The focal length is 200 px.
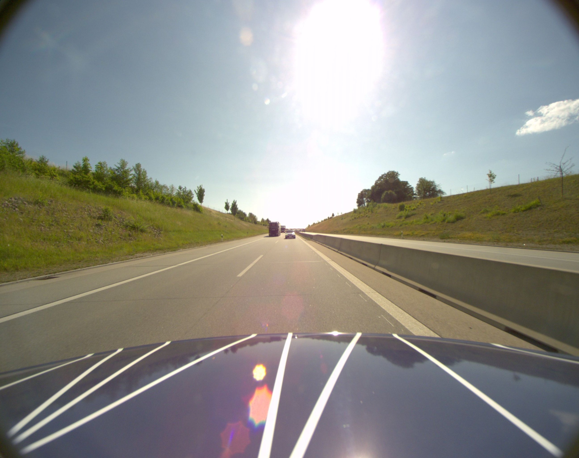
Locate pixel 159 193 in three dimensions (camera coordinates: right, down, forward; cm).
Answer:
(-2418, -703, 3743)

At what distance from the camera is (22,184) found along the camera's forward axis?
15.3m

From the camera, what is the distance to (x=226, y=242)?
100 feet

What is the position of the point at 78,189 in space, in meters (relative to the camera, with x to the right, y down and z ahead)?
(-22.22, -4.36, 21.27)

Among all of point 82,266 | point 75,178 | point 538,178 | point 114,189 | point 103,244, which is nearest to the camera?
point 82,266

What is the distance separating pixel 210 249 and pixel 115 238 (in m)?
7.23

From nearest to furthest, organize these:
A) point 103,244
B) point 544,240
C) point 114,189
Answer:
point 103,244 < point 544,240 < point 114,189

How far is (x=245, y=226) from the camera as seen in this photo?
65752 mm

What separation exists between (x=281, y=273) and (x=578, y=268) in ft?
37.6

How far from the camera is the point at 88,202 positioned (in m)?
19.9

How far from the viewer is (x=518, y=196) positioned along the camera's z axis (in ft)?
84.3

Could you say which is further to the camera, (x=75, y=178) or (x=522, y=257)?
(x=75, y=178)

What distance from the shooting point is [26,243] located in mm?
9769

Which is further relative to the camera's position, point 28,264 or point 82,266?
point 82,266

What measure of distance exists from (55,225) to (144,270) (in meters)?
9.44

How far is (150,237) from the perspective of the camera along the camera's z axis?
18549 millimetres

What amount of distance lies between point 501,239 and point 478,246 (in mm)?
3739

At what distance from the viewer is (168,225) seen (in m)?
24.2

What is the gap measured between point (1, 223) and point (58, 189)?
10183 millimetres

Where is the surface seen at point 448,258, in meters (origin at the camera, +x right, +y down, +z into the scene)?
(8.62, 1.49, 11.10)

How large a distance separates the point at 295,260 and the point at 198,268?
4737 millimetres

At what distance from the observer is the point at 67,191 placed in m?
18.9
